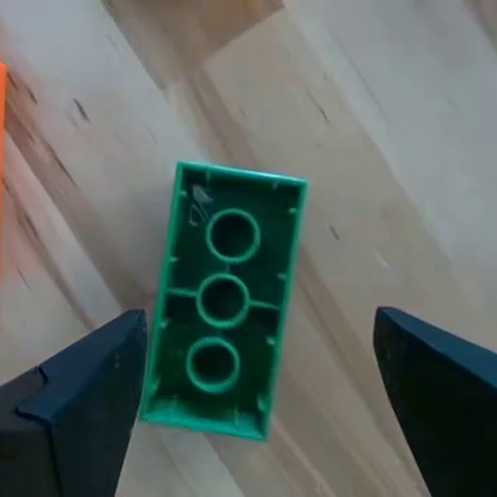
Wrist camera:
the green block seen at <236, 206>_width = 3.1 centimeters
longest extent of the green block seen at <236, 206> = 6.4 centimeters
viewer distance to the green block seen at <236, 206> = 11.3 centimeters
